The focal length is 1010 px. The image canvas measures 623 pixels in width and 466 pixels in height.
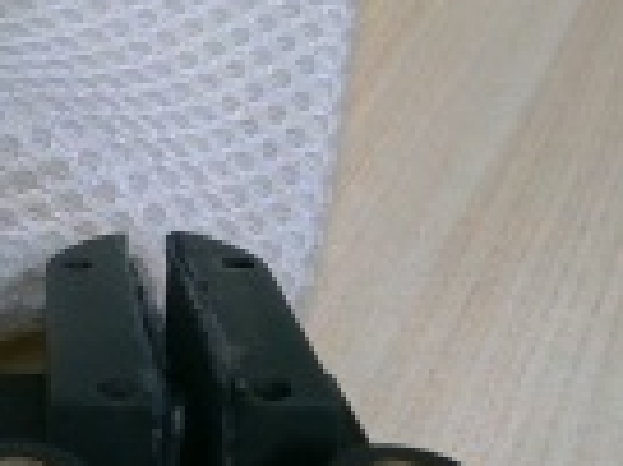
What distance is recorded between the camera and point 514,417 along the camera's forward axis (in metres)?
0.13

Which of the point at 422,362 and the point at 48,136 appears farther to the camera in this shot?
the point at 422,362

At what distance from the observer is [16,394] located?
8.3 centimetres

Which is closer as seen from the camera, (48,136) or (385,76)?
(48,136)

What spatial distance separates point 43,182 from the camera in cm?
10.0

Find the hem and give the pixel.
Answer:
(159,269)

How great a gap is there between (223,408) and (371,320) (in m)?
0.06

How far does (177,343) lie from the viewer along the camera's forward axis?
0.09 meters

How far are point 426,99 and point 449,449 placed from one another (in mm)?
49

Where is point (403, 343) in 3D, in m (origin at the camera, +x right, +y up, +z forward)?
(0.011, -0.014, 0.130)

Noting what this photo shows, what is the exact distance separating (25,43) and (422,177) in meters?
0.06

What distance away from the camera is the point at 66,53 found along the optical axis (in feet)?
0.37

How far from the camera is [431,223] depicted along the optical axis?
0.455ft

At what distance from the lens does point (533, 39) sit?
15.8cm

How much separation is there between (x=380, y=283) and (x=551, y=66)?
47 mm

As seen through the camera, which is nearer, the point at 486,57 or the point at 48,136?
the point at 48,136

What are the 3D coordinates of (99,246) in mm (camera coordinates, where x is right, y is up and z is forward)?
(-20, -1, 92)

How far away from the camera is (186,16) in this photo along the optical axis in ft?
0.41
